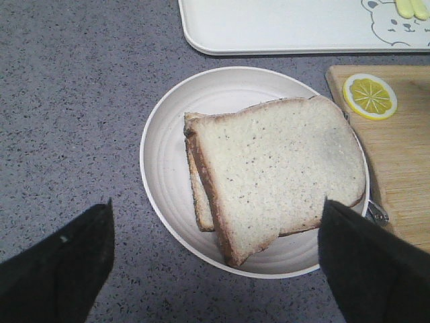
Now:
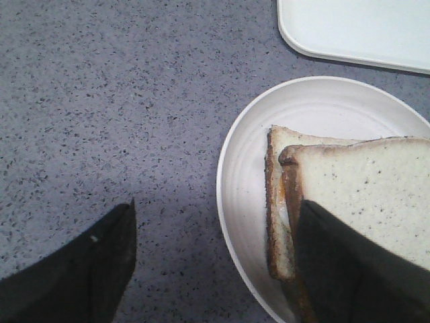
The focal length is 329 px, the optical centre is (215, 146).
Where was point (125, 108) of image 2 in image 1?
[59, 122]
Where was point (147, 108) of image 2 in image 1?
[78, 118]
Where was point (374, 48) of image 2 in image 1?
[269, 40]
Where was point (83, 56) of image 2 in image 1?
[17, 85]
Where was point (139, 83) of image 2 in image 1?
[69, 99]
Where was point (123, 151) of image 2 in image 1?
[61, 156]
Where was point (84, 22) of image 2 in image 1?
[15, 58]
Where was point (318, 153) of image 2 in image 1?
[211, 122]
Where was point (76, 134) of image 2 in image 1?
[18, 149]
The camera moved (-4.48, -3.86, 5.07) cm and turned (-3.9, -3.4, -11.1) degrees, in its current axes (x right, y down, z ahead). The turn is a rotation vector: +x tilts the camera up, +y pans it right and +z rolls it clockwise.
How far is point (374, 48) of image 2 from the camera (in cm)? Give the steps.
Match in image 1: (269, 40)
Lens distortion: small
Corrected for the turn = (269, 40) rotated by (3.9, 3.4, 11.1) degrees = (313, 28)
Disparity in x = 313 - 374 = -61 px
Pixels from centre = 313 - 215 = 98 px
Depth = (focal length * move right - pixels from centre * move ahead) / disparity = (329 * (-4.48) - 98 * 5.07) / (-61) = (-1473.92 - 496.86) / (-61) = -1970.78 / (-61) = 32.3 cm
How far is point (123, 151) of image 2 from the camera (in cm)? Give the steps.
Match in image 1: (61, 156)
Lens distortion: small
Corrected for the turn = (61, 156) rotated by (3.9, 3.4, 11.1) degrees = (87, 106)
Disparity in y = 106 - 151 = -45 px
Pixels from centre = 106 - 146 = -40 px
Depth = (focal length * move down - pixels from centre * move ahead) / disparity = (329 * (-3.86) - (-40) * 5.07) / (-45) = (-1269.94 - (-202.8)) / (-45) = -1067.14 / (-45) = 23.7 cm
